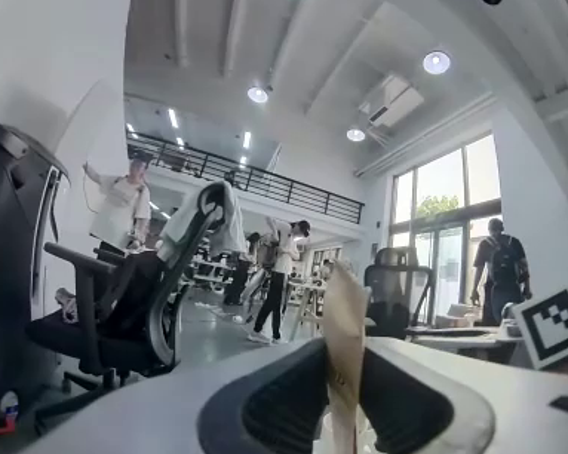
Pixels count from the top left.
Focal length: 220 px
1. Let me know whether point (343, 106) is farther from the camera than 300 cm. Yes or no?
yes
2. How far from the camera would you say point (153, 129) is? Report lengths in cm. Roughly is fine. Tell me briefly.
Roughly 684 cm.
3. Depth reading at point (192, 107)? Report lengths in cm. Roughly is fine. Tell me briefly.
About 611 cm from the camera.
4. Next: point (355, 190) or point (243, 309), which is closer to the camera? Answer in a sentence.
It looks like point (243, 309) is nearer.
